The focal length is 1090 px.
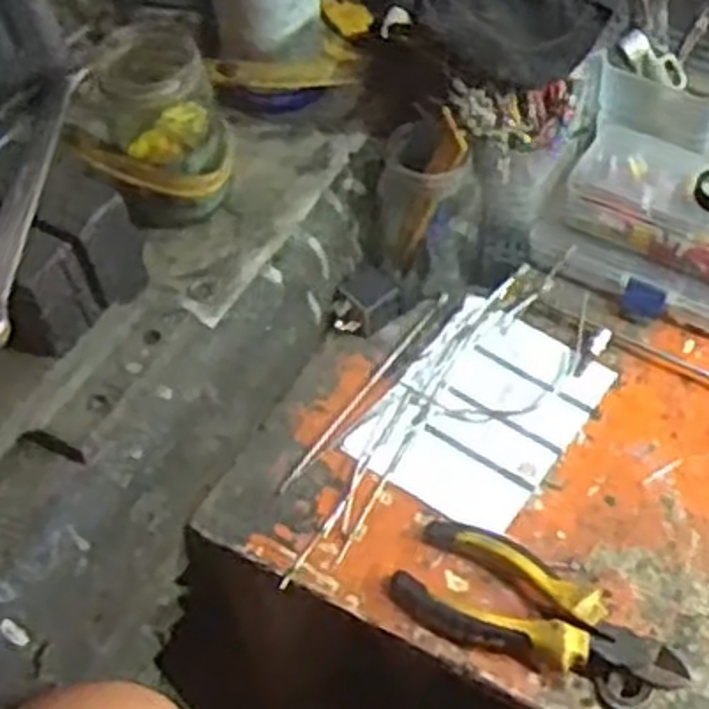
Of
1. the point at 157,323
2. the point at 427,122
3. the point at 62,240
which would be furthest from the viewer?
the point at 427,122

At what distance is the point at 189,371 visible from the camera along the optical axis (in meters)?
0.593

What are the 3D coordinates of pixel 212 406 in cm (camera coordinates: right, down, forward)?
(-7.7, 2.8, 60.7)

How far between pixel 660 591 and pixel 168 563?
273mm

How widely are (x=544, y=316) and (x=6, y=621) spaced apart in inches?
14.23

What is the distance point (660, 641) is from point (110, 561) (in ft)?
0.950

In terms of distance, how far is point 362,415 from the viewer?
0.660 metres

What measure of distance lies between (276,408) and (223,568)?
0.139m

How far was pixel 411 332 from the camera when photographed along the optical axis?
0.694 metres

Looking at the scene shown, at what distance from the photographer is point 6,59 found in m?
0.548

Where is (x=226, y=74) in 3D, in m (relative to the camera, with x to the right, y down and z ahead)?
(-0.076, -0.169, 0.666)

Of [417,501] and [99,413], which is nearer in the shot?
[99,413]

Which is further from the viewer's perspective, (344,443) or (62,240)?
(344,443)

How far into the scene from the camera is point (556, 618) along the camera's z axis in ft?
1.816

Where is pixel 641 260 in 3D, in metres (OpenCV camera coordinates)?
(0.187, -0.062, 0.694)

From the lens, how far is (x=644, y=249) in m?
0.689

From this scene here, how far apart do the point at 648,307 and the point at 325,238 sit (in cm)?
20.8

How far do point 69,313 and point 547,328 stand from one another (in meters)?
0.305

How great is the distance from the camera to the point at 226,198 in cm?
66.2

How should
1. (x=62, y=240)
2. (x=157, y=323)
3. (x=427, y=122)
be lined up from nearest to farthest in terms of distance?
(x=62, y=240)
(x=157, y=323)
(x=427, y=122)

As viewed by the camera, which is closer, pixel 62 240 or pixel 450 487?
pixel 62 240

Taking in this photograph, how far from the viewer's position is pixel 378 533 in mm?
615

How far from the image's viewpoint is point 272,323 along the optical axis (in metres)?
0.639
